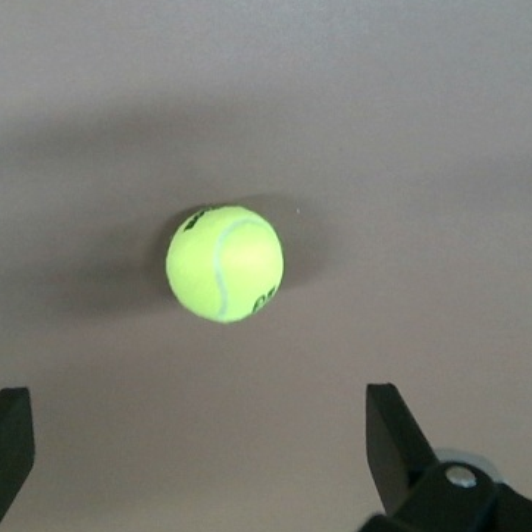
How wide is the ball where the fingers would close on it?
72 mm
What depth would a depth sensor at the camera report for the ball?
325 mm
